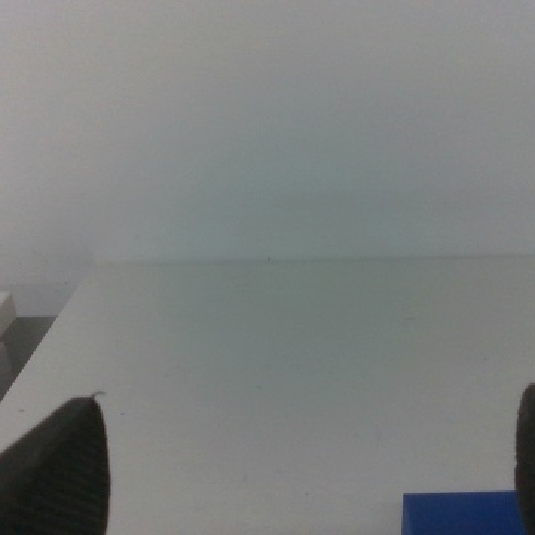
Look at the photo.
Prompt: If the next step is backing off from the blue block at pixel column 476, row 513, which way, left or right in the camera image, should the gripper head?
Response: left

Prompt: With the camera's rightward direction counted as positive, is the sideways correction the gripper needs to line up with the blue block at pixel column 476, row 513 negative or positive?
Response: positive

